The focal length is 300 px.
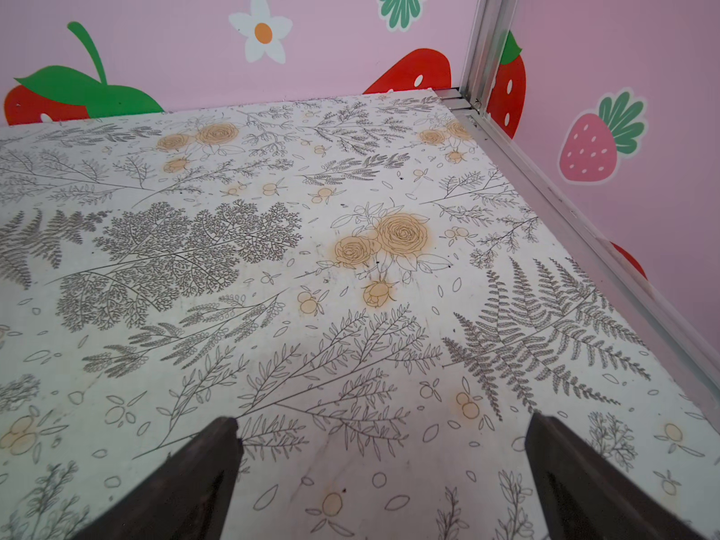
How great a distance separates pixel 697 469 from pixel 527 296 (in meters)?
0.110

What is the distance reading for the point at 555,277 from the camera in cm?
21.0

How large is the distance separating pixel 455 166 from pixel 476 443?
231 mm

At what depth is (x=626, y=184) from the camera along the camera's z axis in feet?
0.812

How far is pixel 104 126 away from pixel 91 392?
0.291 meters

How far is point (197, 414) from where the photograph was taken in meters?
0.162

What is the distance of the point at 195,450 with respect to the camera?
0.268ft

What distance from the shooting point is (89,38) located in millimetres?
312

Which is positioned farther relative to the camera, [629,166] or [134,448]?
[629,166]

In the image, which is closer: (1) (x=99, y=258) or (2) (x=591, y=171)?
(1) (x=99, y=258)

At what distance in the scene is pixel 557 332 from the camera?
0.185 meters

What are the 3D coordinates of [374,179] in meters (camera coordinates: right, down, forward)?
(0.014, -0.079, 0.284)

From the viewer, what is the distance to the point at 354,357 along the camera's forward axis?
18.0cm

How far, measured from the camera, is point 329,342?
18.5 cm

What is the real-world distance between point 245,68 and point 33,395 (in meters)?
0.329

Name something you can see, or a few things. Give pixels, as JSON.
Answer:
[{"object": "metal rail", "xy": [609, 261]}]

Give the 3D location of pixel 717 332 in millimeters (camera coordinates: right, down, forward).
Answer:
(255, 42, 197)

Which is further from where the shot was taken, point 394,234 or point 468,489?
point 394,234
